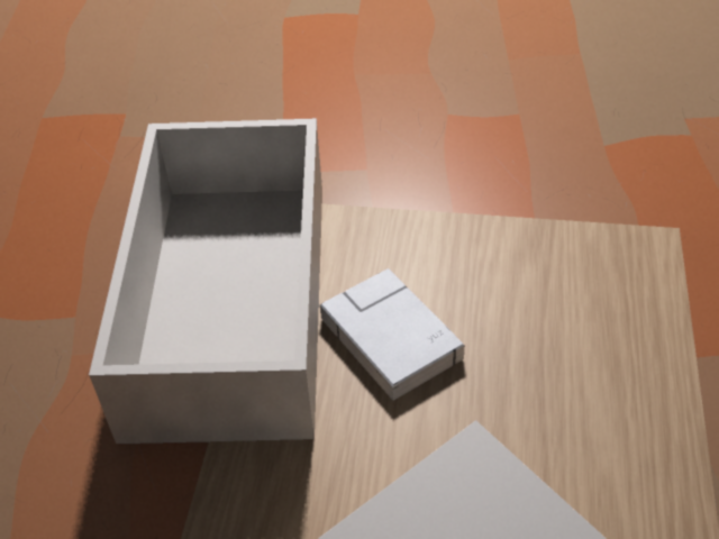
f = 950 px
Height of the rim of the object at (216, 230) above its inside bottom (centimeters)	4.3 cm
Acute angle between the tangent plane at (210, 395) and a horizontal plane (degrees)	90 deg
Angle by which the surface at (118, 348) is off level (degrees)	90 deg
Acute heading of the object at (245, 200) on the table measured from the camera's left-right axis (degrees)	90 deg
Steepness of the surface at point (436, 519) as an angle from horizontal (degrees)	0 deg
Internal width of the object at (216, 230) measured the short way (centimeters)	7.5 cm
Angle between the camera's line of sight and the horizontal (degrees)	47 deg
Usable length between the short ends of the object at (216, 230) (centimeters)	14.7 cm
